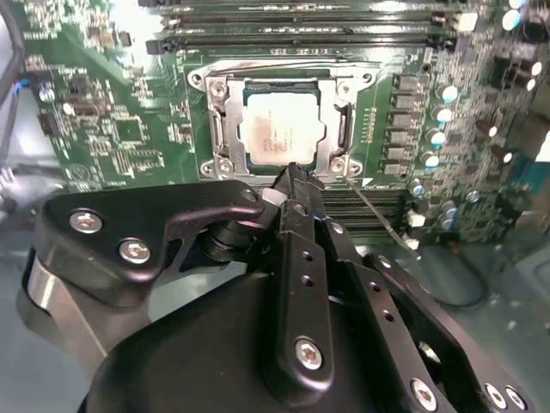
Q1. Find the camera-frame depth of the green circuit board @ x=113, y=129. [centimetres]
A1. It's 20.5 cm away.

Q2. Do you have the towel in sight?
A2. no

